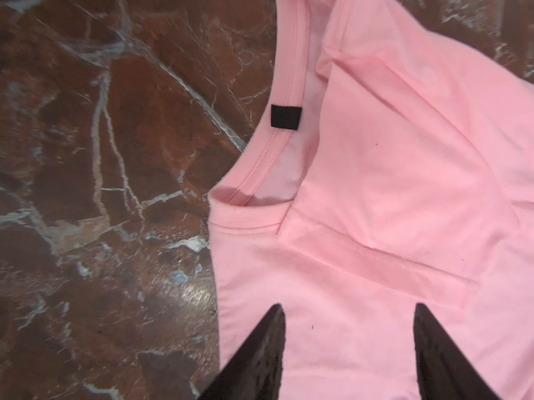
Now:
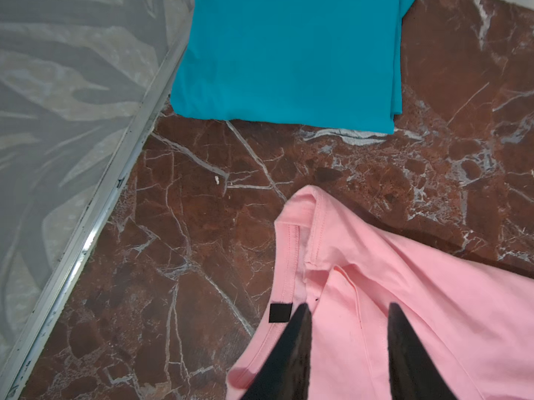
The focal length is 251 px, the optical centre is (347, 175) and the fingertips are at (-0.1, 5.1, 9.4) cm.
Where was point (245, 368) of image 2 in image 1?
[236, 189]
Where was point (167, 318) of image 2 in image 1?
[92, 124]
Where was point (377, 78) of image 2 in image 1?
out of view
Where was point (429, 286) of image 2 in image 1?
[466, 90]
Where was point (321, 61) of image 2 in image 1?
out of view
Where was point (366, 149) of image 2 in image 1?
out of view
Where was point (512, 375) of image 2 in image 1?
[531, 181]
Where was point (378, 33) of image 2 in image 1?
out of view
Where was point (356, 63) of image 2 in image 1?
out of view
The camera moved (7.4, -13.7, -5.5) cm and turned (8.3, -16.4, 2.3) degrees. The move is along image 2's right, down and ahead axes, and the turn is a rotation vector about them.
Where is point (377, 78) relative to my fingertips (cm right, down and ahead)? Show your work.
Match in image 1: out of view, so can't triangulate
Estimated depth ≈ 24.3 cm
Right of the camera ≈ 2.9 cm
Down from the camera ≈ -8.8 cm
From the fingertips = (right, down, depth) - fingertips = (2.9, -8.8, 24.3) - (-0.1, 5.1, 9.4) = (3.0, -13.9, 14.9) cm
Between the fingers? no
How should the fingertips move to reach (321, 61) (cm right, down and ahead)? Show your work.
Match in image 1: out of view, so can't triangulate
Estimated depth ≈ 24.4 cm
Right of the camera ≈ -2.6 cm
Down from the camera ≈ -10.4 cm
From the fingertips = (right, down, depth) - fingertips = (-2.6, -10.4, 24.4) - (-0.1, 5.1, 9.4) = (-2.5, -15.5, 15.0) cm
Between the fingers? no
